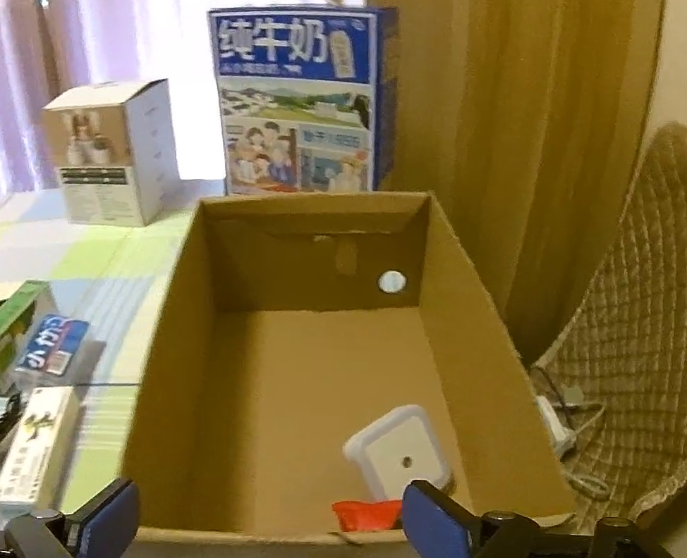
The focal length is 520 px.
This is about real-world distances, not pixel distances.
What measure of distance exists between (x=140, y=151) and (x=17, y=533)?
0.653 metres

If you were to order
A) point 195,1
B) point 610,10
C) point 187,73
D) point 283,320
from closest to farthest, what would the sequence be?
point 283,320, point 610,10, point 195,1, point 187,73

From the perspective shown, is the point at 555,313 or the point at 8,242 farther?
the point at 555,313

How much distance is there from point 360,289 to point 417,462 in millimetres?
219

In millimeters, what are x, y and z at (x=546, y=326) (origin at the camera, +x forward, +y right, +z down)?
(1050, 426, 87)

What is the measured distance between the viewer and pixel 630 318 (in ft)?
2.499

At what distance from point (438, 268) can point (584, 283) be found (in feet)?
2.186

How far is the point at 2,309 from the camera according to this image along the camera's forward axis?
1.449 ft

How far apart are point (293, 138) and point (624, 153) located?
597mm

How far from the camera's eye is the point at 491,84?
77.0cm

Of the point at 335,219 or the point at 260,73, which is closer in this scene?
the point at 335,219

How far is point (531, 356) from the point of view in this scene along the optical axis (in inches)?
42.75

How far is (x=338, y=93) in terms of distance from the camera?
24.48 inches

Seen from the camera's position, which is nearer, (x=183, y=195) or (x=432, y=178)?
(x=183, y=195)

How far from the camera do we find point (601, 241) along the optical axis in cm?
94.1

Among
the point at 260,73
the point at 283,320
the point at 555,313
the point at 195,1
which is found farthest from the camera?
the point at 195,1

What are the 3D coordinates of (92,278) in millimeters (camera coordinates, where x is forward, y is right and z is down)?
(587, -299, -7)

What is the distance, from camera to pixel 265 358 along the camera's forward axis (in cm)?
47.7

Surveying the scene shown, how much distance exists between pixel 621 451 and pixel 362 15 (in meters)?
0.714

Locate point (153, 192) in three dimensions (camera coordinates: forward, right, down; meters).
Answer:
(0.699, -0.260, -0.126)

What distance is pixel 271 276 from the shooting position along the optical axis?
51.1 centimetres

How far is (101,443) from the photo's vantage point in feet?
1.268

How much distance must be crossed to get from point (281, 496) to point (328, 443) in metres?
0.061
